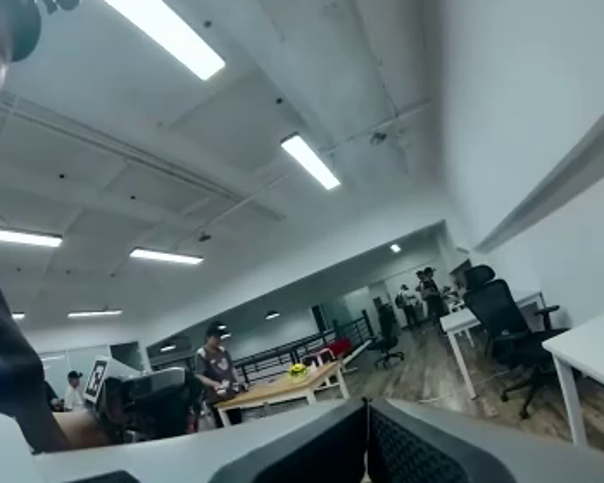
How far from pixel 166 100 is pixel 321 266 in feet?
10.668

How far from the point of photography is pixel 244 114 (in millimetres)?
2722

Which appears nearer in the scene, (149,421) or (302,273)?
(149,421)

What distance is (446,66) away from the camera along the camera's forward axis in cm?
166.2

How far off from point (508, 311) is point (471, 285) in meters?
0.385

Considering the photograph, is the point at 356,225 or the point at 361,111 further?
the point at 356,225

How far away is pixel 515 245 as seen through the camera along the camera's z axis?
2.000 meters

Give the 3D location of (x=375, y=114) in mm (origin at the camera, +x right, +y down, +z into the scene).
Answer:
(821, -1548, 2922)

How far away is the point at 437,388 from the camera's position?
234.0 cm

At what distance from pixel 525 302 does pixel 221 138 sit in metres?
3.572

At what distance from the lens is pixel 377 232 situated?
13.622 feet

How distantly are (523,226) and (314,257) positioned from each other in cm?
333.8

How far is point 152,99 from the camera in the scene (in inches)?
87.97

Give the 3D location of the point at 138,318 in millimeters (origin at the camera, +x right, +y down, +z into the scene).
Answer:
(-4277, 1843, 6293)

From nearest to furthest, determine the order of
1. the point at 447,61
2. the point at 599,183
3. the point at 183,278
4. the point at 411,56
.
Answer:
1. the point at 599,183
2. the point at 447,61
3. the point at 411,56
4. the point at 183,278

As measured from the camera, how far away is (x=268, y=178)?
12.893 ft

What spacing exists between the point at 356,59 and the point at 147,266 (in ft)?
20.638

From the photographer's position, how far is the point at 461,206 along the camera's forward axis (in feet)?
9.752

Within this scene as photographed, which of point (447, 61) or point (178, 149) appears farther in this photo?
point (178, 149)

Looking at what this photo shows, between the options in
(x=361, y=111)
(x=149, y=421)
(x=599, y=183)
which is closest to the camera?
(x=149, y=421)

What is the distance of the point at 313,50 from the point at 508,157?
182.4cm

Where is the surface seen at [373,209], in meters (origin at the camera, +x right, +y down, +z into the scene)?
(1.182, -0.554, 4.242)

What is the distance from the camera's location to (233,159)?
3.360 meters
